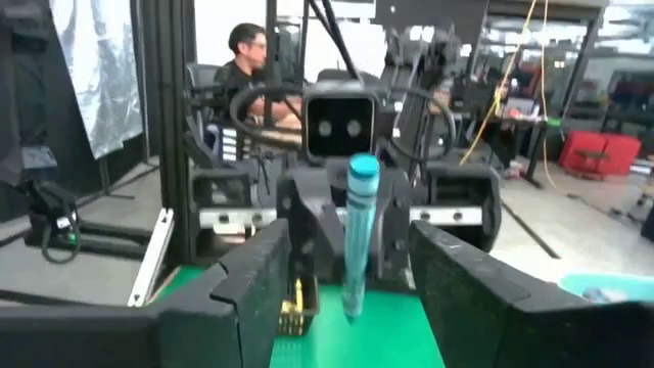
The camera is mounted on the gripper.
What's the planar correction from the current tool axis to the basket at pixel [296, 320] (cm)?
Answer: Go 5cm left and 27cm down.
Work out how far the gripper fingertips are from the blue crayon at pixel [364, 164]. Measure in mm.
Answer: 27mm.
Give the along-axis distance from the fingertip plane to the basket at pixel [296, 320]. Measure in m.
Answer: Looks like 0.25m.
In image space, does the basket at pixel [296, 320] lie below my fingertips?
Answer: Yes.
